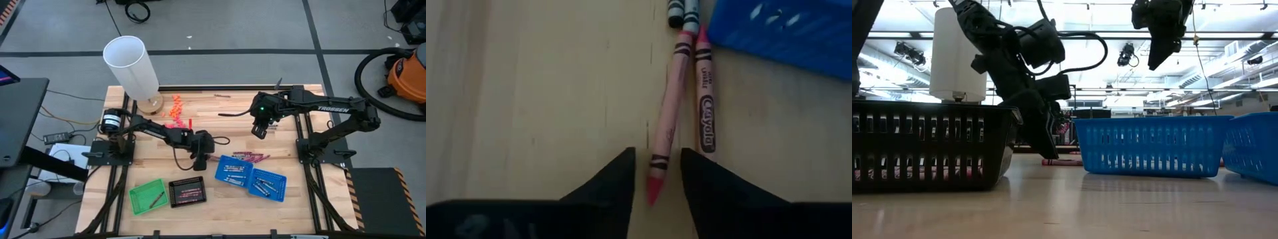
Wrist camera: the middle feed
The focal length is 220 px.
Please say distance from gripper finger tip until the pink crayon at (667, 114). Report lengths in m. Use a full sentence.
The pink crayon at (667, 114) sits 0.023 m from the gripper's fingertips.
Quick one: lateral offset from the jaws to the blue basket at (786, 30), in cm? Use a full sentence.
The side-to-side move that centers the gripper on the blue basket at (786, 30) is 5.0 cm right.
